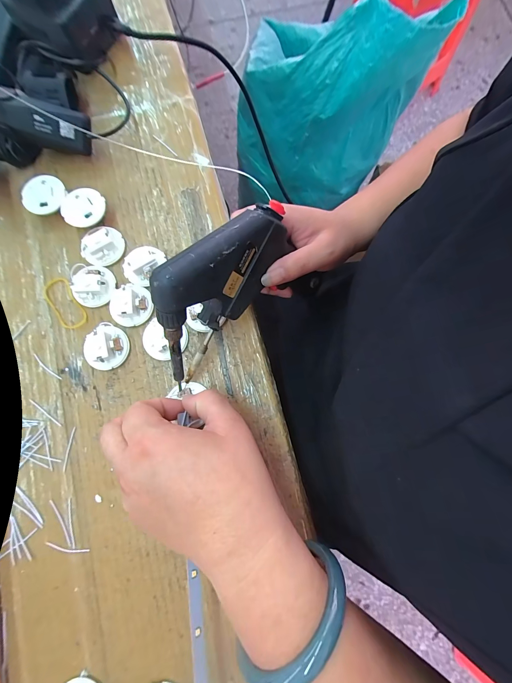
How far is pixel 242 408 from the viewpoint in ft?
0.806

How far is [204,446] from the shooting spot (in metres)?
0.161

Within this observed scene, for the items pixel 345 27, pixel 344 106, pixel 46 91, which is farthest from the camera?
pixel 344 106

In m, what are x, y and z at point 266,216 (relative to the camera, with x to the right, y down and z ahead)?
(0.007, -0.088, 0.201)

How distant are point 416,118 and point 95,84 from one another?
1.470m

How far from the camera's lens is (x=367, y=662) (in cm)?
13.7

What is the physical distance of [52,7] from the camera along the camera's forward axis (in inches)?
10.26

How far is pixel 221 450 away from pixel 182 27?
178.3 cm

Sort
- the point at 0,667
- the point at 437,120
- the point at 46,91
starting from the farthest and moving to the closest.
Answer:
the point at 437,120 → the point at 46,91 → the point at 0,667

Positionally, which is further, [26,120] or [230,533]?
[26,120]

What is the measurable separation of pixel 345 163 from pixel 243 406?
1.977 feet

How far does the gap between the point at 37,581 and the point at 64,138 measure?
0.374 meters

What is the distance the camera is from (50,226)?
0.275 metres

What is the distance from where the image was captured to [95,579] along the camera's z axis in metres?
0.223

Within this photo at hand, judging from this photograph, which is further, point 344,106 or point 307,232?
point 344,106

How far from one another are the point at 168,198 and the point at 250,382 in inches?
7.77

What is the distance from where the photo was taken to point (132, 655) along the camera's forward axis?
8.36 inches

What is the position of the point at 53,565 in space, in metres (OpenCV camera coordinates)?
(-0.159, 0.176, 0.224)

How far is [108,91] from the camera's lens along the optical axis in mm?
299

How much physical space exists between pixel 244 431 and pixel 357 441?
67mm

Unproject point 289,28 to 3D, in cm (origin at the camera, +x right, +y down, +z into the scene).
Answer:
(7.2, -67.2, 61.3)

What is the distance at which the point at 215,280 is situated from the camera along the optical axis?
189mm

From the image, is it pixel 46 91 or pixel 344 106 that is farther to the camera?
pixel 344 106
